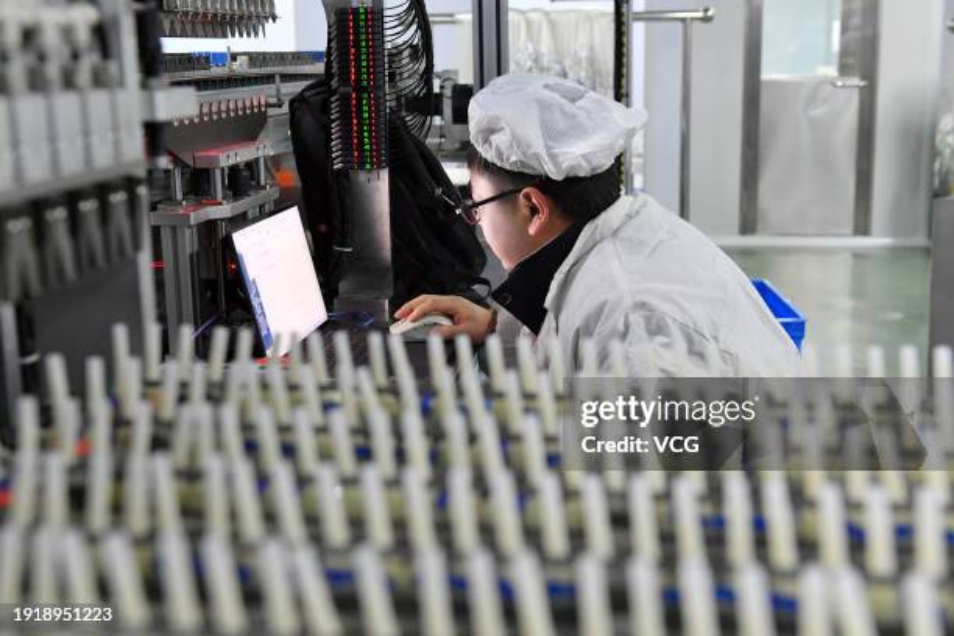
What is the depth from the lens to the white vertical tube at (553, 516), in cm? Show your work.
Edges: (546, 473), (557, 559)
Actual size parallel to the image plane ≈ 6.4 cm
Size in the image = sqrt((557 - 546)^2 + (559 - 473)^2) = 87 px
Focal length ≈ 1150 px
Distance from the camera = focal length * actual size / size in the image = 1150 * 6.4 / 87 = 84.6 cm
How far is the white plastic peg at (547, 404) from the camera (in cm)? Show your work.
Edges: (540, 372), (554, 434)
Actual size parallel to the image plane ≈ 6.2 cm
Size in the image = sqrt((554 - 540)^2 + (434 - 372)^2) = 64 px
Distance from the camera = focal length * actual size / size in the image = 1150 * 6.2 / 64 = 111.4 cm
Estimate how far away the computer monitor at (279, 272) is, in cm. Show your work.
Edges: (263, 218), (298, 342)
Actual size parallel to the image plane ≈ 30.8 cm
Size in the image = sqrt((298 - 263)^2 + (342 - 218)^2) = 129 px
Distance from the camera = focal length * actual size / size in the image = 1150 * 30.8 / 129 = 274.6 cm
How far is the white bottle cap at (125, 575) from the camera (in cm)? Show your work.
Edges: (111, 532), (137, 629)
Actual size parallel to the image plane ≈ 6.5 cm
Size in the image = sqrt((137 - 111)^2 + (629 - 532)^2) = 100 px
Distance from the camera = focal length * actual size / size in the image = 1150 * 6.5 / 100 = 74.8 cm
